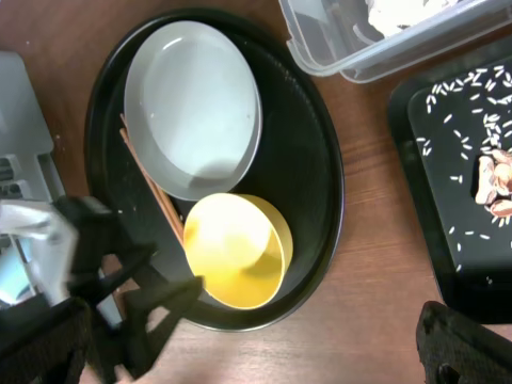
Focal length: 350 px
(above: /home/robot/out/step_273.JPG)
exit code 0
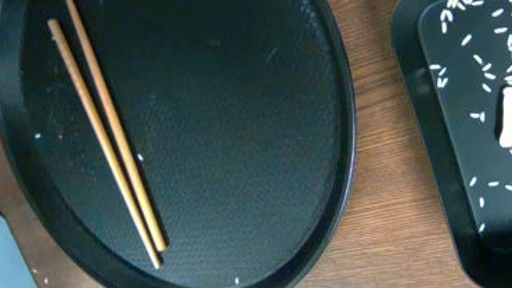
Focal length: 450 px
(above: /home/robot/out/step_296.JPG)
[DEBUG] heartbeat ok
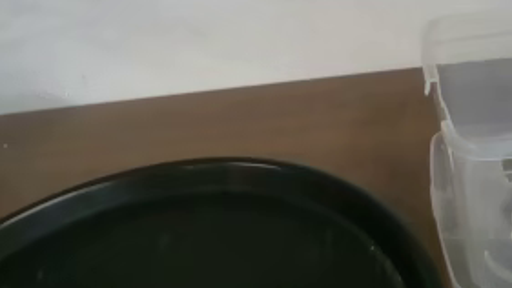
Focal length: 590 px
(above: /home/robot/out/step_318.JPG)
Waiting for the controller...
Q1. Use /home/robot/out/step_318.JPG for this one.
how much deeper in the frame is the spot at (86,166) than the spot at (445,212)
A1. 199 mm.

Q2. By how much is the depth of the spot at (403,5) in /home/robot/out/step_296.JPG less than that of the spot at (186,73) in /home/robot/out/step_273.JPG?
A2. 121 mm.

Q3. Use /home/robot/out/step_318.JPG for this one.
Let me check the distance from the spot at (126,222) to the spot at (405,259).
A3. 216 mm.

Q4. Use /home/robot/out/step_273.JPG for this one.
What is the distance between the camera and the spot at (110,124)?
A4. 462 mm.

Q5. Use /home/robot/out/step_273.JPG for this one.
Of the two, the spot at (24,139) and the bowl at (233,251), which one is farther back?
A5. The spot at (24,139).

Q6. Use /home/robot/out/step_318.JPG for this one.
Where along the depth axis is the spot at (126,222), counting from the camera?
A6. 453 mm.

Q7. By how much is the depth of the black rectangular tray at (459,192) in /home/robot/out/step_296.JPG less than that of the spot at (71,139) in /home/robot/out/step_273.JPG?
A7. 243 mm.

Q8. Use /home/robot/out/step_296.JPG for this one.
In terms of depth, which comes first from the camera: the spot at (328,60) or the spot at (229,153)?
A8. The spot at (328,60).

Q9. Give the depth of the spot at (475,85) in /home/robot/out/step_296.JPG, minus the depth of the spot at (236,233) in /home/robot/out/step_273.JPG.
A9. -121 mm.

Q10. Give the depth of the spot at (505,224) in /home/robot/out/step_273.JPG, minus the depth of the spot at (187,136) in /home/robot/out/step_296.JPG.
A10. -120 mm.

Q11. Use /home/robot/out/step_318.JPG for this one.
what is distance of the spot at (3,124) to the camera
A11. 698 mm.

